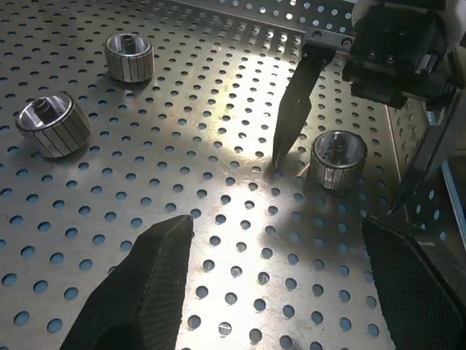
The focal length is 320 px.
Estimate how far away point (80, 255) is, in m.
0.161
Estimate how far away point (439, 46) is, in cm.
15.7
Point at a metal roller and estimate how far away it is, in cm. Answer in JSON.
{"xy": [130, 58], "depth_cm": 23.1}
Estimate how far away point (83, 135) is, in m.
0.192
